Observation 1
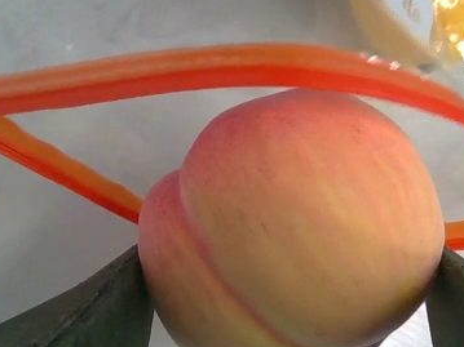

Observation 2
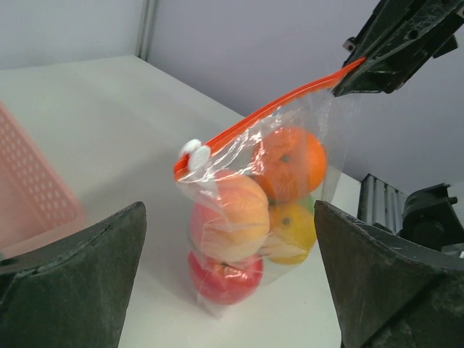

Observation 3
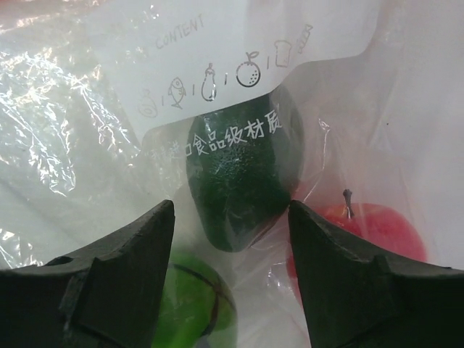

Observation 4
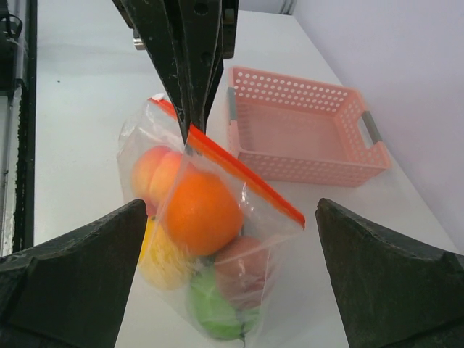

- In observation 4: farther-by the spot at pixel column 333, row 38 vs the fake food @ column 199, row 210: 57.9 cm
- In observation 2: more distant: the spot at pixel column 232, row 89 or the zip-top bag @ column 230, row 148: the spot at pixel column 232, row 89
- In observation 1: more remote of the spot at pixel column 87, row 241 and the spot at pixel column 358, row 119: the spot at pixel column 87, row 241
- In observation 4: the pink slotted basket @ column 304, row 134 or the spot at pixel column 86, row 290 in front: the spot at pixel column 86, row 290
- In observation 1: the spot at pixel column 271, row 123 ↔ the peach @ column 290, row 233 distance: 2.6 cm
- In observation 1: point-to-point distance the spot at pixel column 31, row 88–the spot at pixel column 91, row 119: 7.8 cm
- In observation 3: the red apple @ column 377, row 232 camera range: 15.8 cm
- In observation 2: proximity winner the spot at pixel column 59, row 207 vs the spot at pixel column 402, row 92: the spot at pixel column 59, row 207
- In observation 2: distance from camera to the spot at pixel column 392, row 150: 67.9 cm
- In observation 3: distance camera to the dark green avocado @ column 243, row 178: 12.3 cm
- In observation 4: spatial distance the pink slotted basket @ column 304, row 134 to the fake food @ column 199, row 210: 46.1 cm
